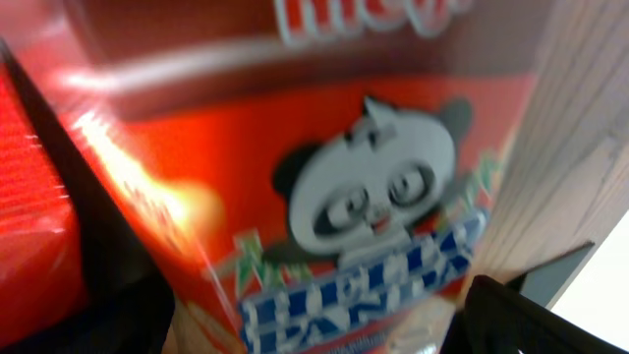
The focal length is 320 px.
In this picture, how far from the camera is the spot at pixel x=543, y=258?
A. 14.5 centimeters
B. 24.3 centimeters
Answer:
B
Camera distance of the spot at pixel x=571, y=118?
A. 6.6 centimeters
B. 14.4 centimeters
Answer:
B
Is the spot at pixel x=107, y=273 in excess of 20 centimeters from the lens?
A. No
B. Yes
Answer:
A
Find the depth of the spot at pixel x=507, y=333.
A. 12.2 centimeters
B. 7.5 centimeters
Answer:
B
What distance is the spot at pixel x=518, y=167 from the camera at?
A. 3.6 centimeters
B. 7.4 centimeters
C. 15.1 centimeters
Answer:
C
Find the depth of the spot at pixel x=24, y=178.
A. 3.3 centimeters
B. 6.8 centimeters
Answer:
B
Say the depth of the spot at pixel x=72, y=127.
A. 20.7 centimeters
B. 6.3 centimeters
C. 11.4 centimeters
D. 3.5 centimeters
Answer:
B
